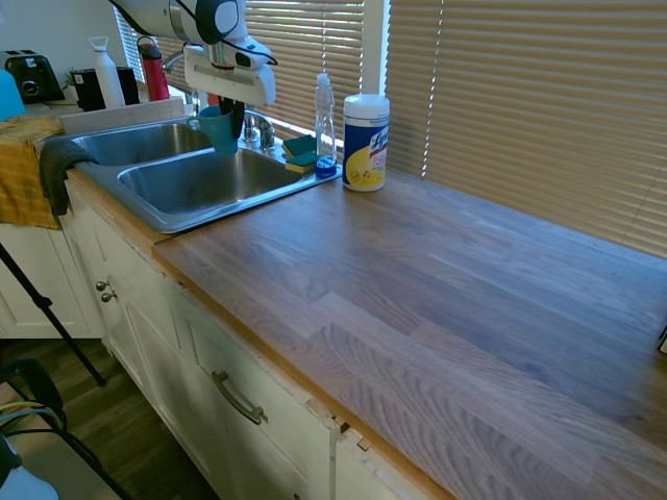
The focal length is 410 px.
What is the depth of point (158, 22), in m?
0.666
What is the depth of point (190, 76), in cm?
85.8
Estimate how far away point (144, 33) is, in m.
0.708
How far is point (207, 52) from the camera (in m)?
0.778
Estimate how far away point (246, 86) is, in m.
0.819
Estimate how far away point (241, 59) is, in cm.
76.9
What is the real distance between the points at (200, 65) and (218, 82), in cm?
4.8
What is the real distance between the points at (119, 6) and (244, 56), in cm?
20.9
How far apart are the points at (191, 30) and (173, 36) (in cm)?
5.0
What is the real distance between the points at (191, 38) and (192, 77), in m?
0.191
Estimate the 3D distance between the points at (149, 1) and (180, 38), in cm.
6.4
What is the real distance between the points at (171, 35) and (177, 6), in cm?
5.9
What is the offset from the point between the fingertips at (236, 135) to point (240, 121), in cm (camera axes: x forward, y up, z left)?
-3.1, 2.3, -1.7
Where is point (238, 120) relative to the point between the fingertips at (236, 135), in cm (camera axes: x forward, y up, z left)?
-4.2, 2.2, -1.4
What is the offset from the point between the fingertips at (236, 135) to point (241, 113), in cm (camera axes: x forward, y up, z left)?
-4.4, 3.7, -2.2
